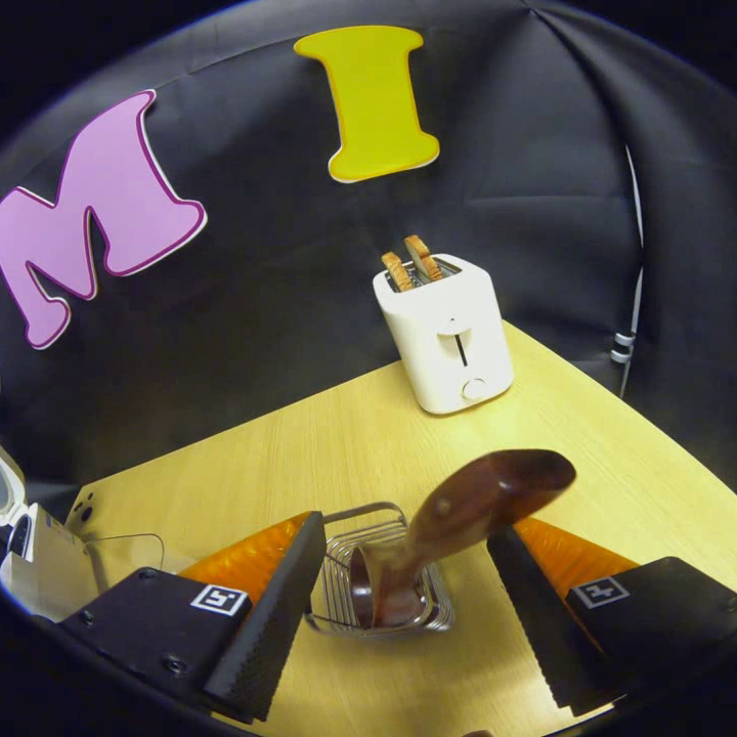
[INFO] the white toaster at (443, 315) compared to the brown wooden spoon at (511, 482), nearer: The brown wooden spoon
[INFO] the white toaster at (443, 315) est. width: 0.114 m
